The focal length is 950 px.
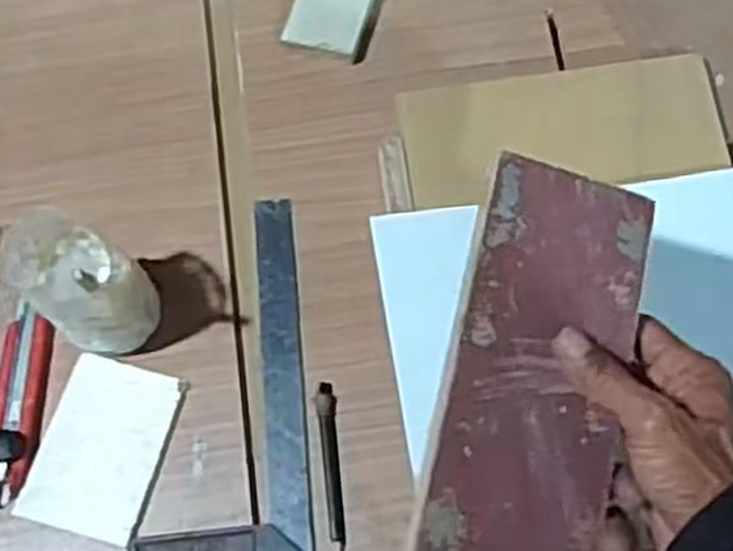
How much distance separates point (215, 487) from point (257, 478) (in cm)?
2.7

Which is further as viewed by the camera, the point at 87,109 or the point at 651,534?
the point at 87,109

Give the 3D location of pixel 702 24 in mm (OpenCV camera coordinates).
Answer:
(245, -183, 685)

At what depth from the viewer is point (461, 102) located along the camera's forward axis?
672mm

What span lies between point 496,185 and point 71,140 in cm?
38.3

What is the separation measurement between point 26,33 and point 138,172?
15.4cm

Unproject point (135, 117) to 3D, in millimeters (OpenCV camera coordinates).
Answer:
(-169, -116, 723)

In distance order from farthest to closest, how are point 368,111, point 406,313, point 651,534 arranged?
point 368,111 → point 406,313 → point 651,534

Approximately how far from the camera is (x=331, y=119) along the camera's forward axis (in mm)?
702

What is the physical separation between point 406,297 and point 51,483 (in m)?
0.26

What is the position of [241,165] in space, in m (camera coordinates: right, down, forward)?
(-0.089, -0.079, 0.699)

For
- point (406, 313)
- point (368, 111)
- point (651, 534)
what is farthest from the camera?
point (368, 111)

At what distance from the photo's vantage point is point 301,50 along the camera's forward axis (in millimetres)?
726

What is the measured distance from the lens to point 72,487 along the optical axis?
0.62m

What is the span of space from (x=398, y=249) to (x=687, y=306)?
193 millimetres

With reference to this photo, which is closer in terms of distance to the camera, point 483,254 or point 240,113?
point 483,254

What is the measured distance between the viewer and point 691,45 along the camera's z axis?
27.00 inches

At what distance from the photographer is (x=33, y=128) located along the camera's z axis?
28.52 inches

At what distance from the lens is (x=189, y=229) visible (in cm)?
68.5

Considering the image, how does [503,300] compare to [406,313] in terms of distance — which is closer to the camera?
[503,300]

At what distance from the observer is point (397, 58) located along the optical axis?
71.7cm

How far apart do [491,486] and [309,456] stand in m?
0.21

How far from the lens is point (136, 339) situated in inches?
24.85
